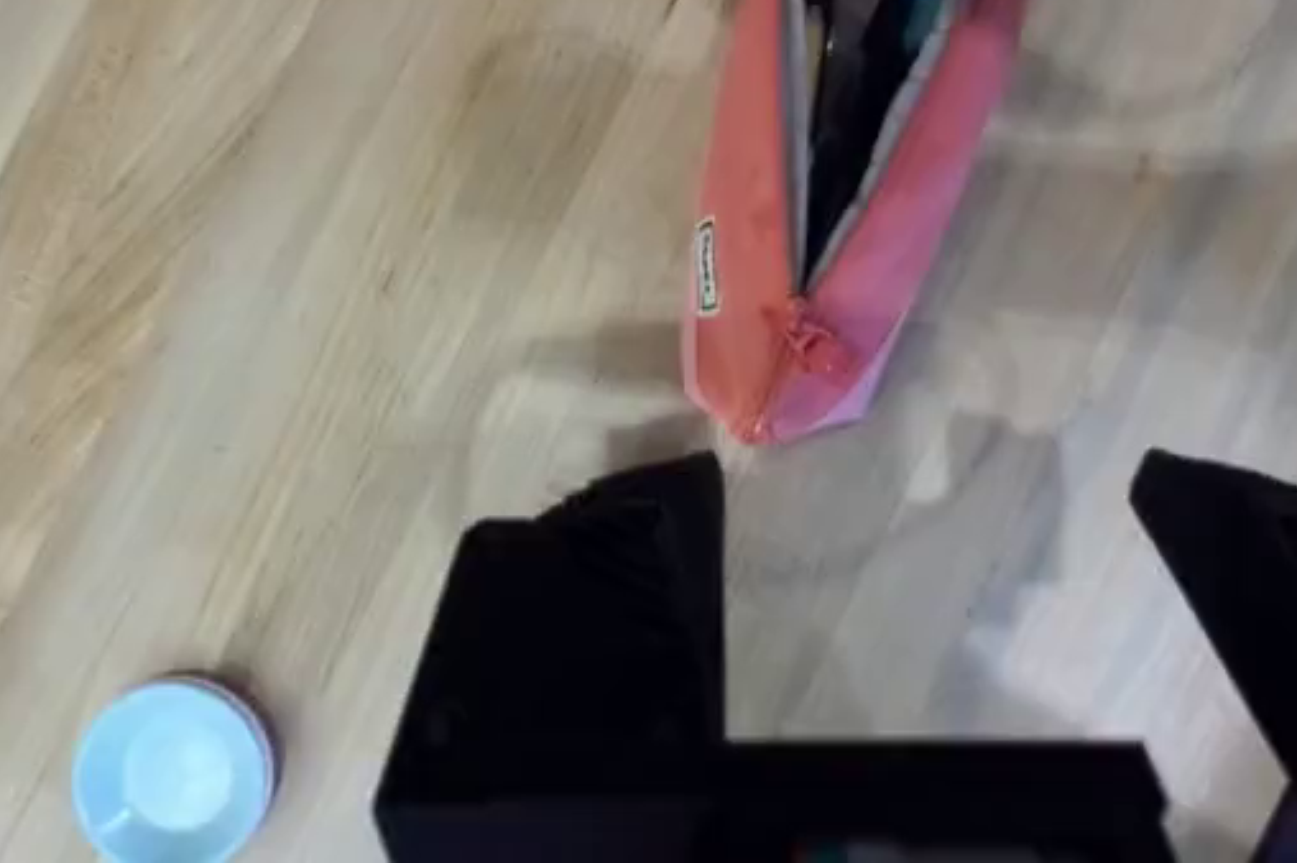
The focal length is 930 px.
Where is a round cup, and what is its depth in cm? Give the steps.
Location: (172, 767)
Edges: (72, 768), (277, 768)
Span in pixels = 277 − 72 = 205 px
Physical span ≈ 8.3 cm
Distance = focal length × physical span / span in pixels = 930 × 8.3 / 205 = 37.7 cm
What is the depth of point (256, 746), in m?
0.381
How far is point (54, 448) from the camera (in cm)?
39.9
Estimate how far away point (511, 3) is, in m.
0.400
